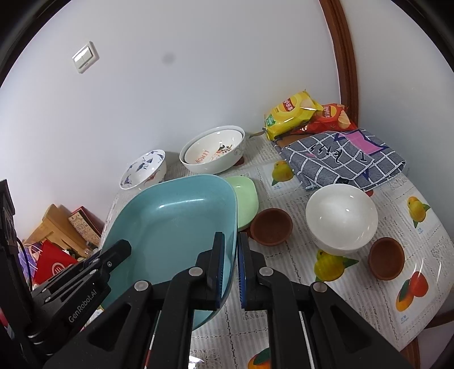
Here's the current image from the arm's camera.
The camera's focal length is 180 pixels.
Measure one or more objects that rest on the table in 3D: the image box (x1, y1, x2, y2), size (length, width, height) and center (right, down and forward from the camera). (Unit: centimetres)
1. white bowl: [306, 184, 378, 256]; [12.2, 11.8, 5.9]; [18.6, 6.1, 23.6] cm
2. small brown clay bowl: [250, 208, 293, 246]; [7.0, 6.2, 2.8]; [7.9, 7.9, 29.3] cm

